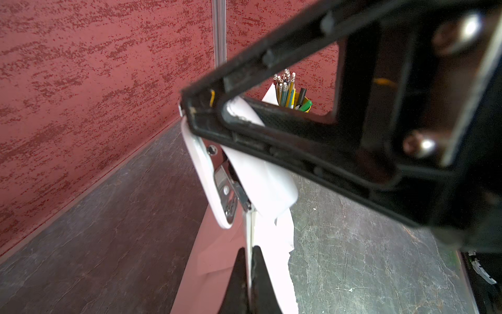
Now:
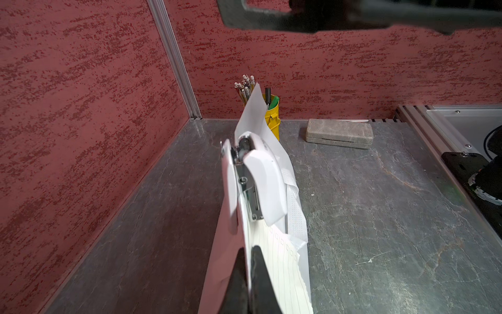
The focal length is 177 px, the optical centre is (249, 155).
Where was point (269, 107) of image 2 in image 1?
[299, 109]
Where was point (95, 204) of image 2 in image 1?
[109, 145]
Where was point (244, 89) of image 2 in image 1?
[282, 84]
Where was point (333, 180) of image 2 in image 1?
[338, 202]
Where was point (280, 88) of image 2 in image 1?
[314, 91]
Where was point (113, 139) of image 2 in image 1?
[141, 89]
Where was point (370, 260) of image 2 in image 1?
[351, 289]
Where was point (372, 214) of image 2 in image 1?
[366, 248]
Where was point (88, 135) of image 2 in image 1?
[119, 78]
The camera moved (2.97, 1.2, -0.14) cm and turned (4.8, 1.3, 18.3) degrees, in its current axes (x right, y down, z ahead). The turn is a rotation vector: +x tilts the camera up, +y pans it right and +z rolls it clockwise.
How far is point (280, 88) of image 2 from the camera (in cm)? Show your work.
Same point in image 1: (314, 91)
Lens distortion: small
With the camera's turn undone = (314, 91) rotated by (-4.8, -1.3, -18.3) degrees = (288, 92)
Disparity in x = 288 - 280 = 8 px, too small to triangulate
Estimated depth: about 61.2 cm
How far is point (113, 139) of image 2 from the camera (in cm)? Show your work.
Same point in image 1: (141, 89)
Lens distortion: small
With the camera's turn undone = (141, 89) rotated by (-4.8, -1.3, -18.3) degrees = (125, 142)
Disparity in x = 125 - 113 = 12 px
Pixels from centre = 125 - 249 = -124 px
Depth = (focal length * move right - pixels from centre * move ahead) / disparity = (177 * 2.97 - (-124) * (-0.14)) / 12 = (525.69 - 17.36) / 12 = 508.33 / 12 = 42.4 cm
